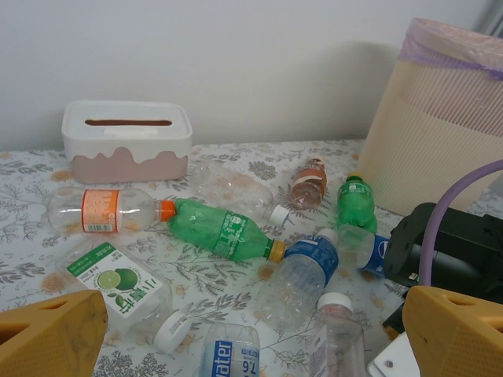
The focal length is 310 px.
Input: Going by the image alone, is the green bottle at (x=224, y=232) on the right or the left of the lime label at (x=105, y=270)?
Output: Right
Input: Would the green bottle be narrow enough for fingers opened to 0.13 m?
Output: Yes
